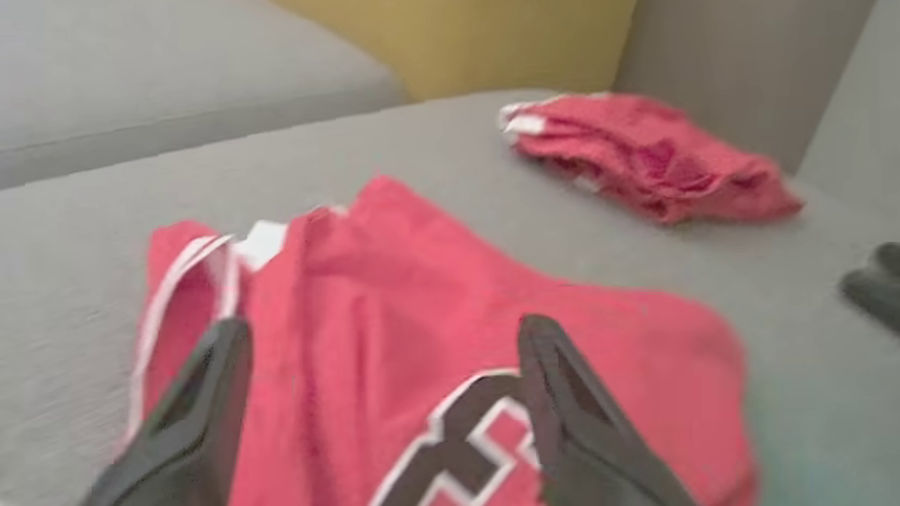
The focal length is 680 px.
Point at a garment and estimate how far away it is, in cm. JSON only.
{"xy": [611, 139], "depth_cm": 43.6}
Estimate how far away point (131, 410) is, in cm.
24.6
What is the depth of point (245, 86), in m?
0.667
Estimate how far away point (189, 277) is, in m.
0.260
